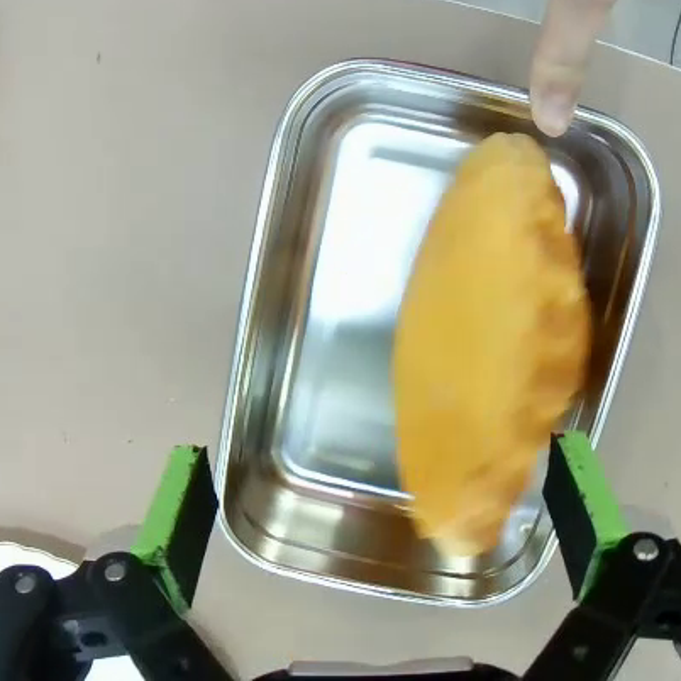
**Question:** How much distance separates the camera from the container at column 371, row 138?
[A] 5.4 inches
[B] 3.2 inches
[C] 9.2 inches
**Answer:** C

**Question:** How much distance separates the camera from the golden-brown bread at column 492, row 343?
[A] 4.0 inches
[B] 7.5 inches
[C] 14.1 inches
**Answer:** B

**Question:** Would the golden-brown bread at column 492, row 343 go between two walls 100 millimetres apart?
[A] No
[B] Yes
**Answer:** B

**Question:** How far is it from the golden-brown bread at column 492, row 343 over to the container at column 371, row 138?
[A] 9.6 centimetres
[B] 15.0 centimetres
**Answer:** A

